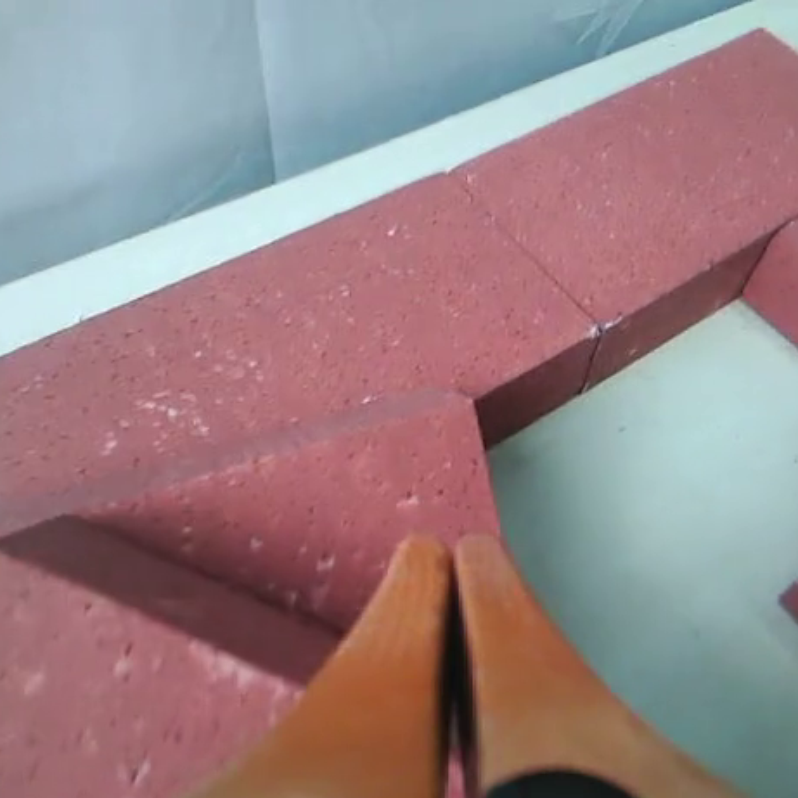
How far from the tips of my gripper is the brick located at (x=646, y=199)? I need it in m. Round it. 0.33
